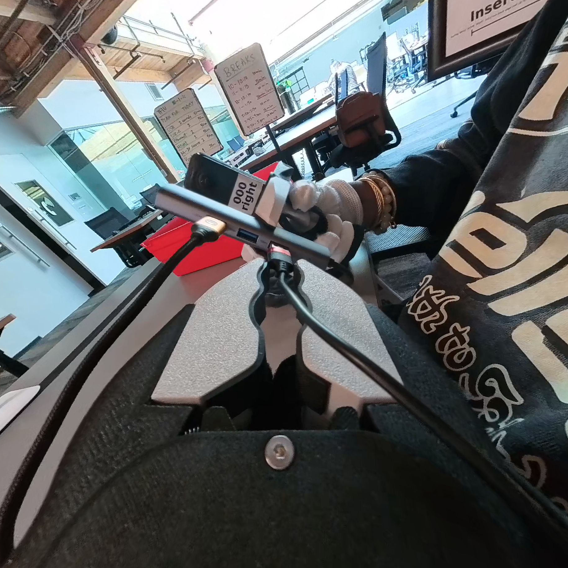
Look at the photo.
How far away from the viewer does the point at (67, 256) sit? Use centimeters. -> Estimated at 428.6 cm.
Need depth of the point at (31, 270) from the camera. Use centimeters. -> 381.7 cm from the camera.
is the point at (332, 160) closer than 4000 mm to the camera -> yes
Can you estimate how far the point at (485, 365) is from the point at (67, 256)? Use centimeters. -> Straight line: 569.3 cm.
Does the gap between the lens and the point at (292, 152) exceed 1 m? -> yes
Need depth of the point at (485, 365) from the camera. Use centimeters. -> 15.7 cm, roughly.
